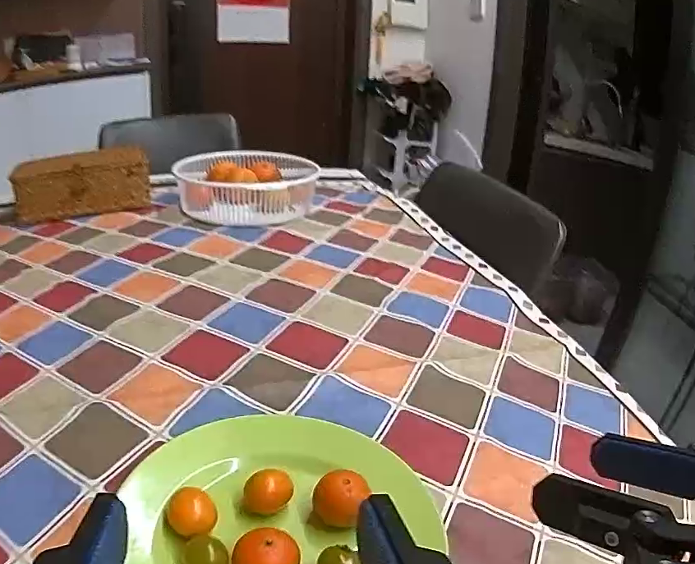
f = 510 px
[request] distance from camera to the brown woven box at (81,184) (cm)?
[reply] About 79 centimeters from the camera.
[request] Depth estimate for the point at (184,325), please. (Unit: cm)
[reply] Depth: 52 centimeters.
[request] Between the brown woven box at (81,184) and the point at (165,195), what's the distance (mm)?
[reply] roughly 183 millimeters
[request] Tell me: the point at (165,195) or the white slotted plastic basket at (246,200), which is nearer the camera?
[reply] The white slotted plastic basket at (246,200), by the look of it.
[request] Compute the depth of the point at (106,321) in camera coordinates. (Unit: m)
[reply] Somewhere near 0.51 meters.
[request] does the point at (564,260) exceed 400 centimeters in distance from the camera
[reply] nope
